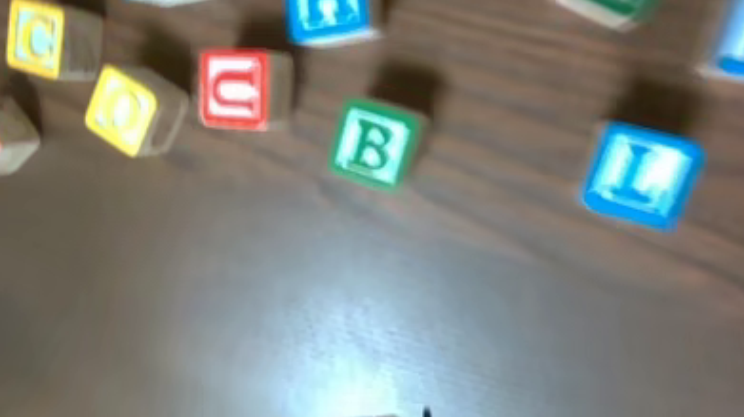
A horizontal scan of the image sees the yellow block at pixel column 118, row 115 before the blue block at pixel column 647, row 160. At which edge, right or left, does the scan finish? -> right
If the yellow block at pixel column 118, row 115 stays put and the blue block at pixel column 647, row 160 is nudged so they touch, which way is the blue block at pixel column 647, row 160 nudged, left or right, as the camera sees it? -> left
